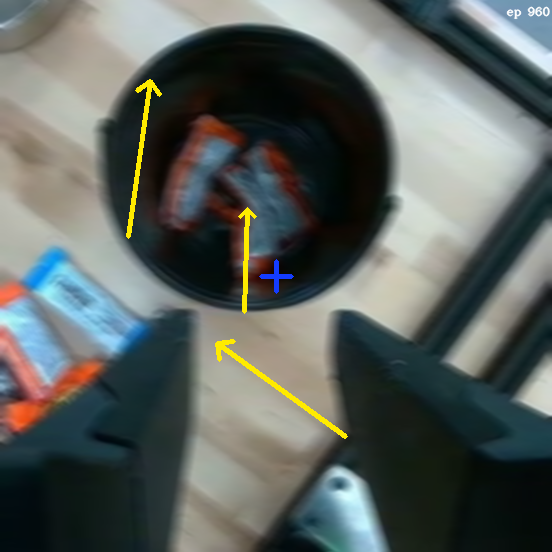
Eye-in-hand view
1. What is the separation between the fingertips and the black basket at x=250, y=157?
27.8 cm
